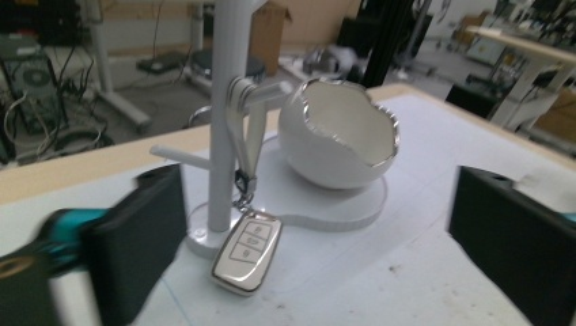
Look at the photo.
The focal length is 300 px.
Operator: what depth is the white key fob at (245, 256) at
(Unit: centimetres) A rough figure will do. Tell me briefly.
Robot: The white key fob at (245, 256) has a depth from the camera of 23 centimetres.
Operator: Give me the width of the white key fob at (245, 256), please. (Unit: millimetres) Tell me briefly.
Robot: For the white key fob at (245, 256), the width is 40 millimetres.
